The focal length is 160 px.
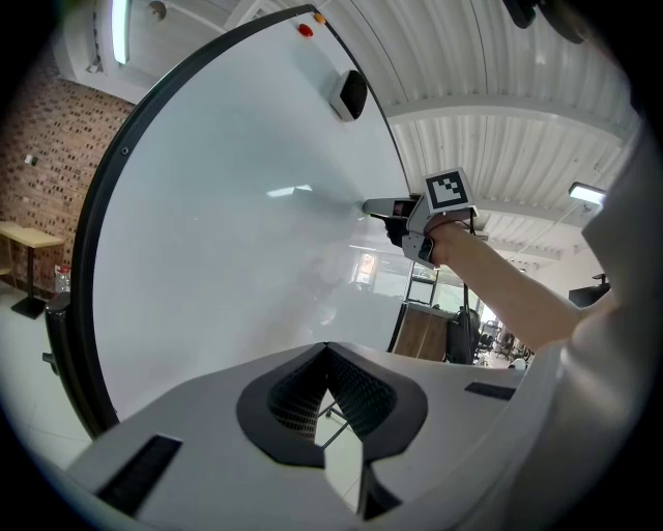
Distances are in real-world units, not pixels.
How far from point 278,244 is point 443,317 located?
93.89 inches

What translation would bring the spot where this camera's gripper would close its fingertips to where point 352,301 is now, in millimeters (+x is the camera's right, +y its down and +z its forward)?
(46, 36, 240)

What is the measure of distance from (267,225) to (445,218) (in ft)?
0.822

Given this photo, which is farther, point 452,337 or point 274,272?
point 452,337

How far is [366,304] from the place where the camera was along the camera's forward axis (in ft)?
1.399

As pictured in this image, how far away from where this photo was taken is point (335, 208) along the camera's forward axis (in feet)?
0.802

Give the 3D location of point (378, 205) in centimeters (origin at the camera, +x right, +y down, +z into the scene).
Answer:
(9.1, -10.5, 27.4)

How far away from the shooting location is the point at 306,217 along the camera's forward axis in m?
0.200

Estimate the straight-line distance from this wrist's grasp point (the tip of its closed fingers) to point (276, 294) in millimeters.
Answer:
102

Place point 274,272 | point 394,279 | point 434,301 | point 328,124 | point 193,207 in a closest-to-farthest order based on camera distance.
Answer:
point 193,207 < point 274,272 < point 328,124 < point 394,279 < point 434,301

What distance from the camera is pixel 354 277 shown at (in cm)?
33.8

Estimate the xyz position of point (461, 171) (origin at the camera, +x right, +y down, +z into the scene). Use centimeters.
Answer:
(19.2, -13.2, 16.8)

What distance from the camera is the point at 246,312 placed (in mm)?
152

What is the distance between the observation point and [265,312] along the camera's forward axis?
17.3cm

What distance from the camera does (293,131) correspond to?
156 millimetres

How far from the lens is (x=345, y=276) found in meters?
0.305

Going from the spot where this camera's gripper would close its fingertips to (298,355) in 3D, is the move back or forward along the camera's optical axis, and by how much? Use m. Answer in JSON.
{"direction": "back", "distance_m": 0.024}

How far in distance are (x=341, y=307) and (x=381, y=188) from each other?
1.066ft

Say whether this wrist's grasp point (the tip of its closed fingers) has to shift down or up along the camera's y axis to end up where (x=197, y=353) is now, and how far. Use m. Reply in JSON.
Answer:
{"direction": "down", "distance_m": 0.034}

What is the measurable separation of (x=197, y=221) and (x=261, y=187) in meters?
0.071

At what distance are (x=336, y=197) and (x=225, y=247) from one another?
0.593 ft

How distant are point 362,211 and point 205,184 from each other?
0.280m

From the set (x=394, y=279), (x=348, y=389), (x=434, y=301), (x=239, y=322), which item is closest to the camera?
(x=348, y=389)

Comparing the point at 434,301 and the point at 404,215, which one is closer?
the point at 404,215

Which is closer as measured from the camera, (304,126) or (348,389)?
(348,389)

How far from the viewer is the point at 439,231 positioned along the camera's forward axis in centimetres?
21.1

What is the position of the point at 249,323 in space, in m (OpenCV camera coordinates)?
(-0.089, 0.068, 0.156)
